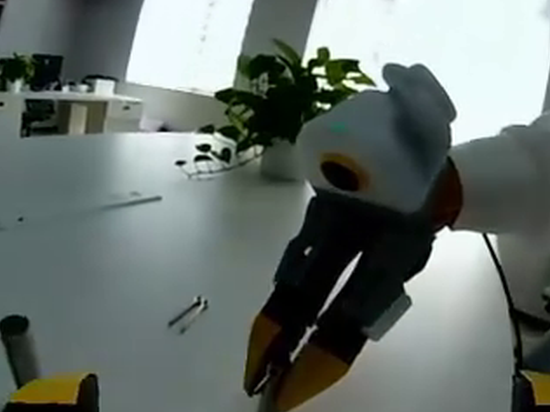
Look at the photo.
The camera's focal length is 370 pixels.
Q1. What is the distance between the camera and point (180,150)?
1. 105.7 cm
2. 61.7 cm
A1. 1

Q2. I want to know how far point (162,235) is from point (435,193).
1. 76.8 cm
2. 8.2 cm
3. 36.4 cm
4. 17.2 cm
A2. 3

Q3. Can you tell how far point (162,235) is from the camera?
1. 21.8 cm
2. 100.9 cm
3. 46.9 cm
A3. 3

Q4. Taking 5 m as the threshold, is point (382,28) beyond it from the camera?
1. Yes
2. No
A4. 2

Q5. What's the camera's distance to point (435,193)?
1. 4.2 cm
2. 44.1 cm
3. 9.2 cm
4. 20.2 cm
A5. 4

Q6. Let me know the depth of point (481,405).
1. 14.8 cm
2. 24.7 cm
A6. 2

